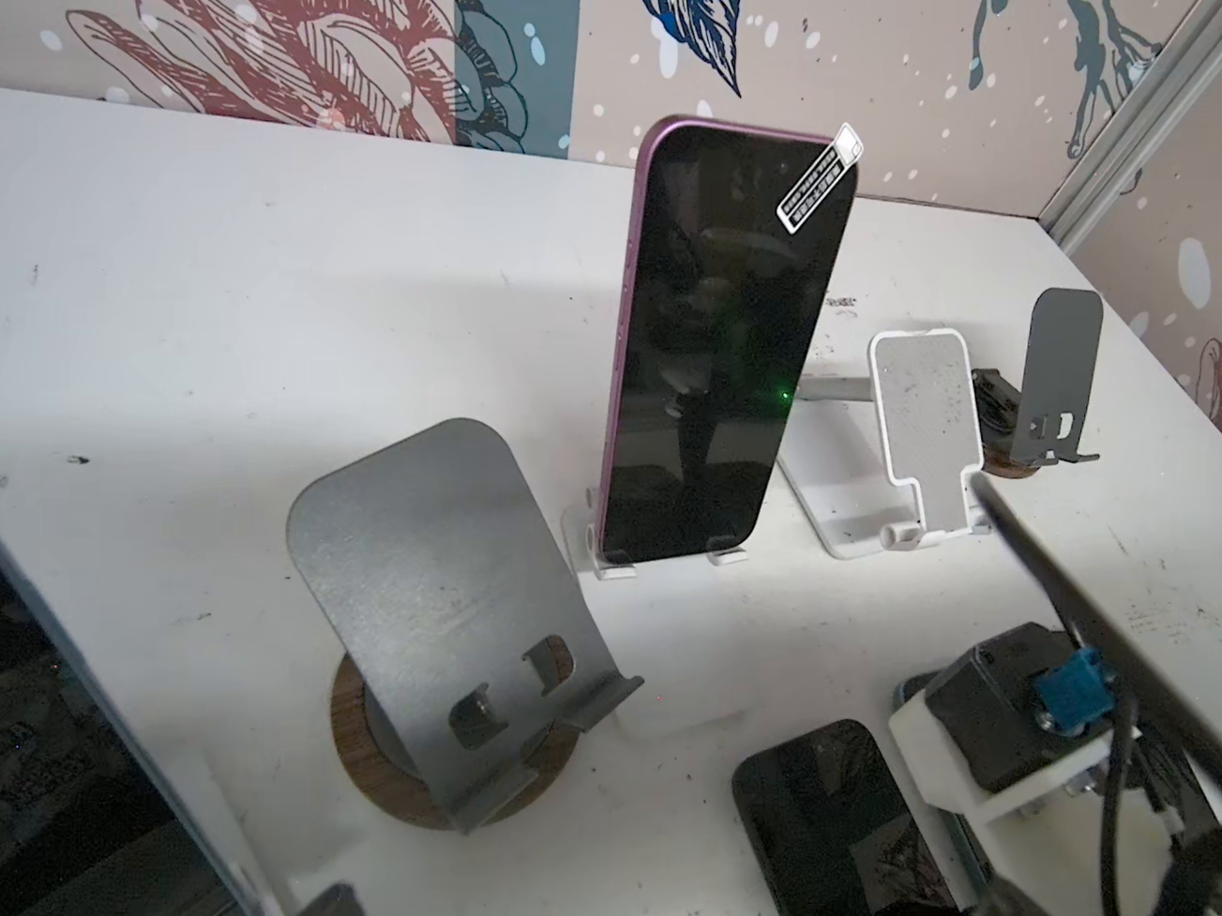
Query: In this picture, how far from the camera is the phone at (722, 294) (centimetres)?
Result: about 20.1 centimetres
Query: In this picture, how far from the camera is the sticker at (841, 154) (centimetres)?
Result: about 18.8 centimetres
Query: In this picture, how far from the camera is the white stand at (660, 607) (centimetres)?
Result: about 29.1 centimetres
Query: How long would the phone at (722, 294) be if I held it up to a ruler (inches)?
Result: about 5.6 inches
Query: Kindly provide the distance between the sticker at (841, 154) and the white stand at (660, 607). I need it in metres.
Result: about 0.178 metres
